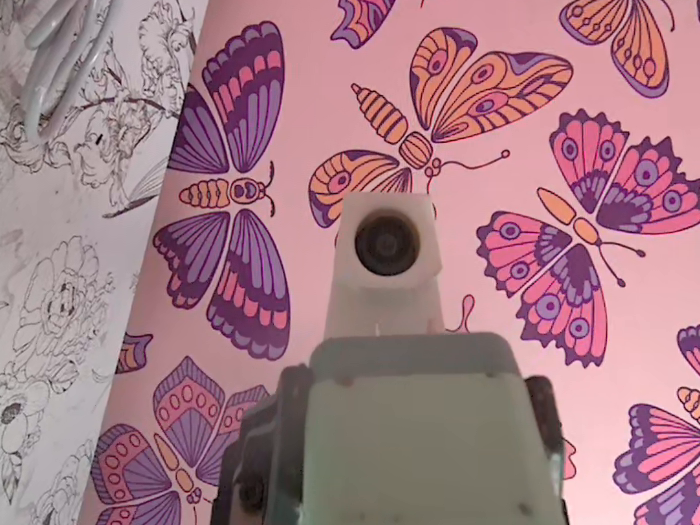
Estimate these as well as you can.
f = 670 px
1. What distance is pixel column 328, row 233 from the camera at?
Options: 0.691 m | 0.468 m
0.691 m
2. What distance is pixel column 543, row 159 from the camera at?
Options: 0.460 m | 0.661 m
0.661 m
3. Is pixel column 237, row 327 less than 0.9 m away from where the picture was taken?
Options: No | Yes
Yes
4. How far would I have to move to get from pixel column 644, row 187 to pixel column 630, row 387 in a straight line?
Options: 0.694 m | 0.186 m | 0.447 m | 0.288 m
0.186 m
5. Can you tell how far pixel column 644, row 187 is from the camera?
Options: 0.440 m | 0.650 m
0.650 m
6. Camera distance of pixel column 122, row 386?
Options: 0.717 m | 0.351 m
0.717 m
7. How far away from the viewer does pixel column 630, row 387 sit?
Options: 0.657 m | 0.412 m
0.657 m
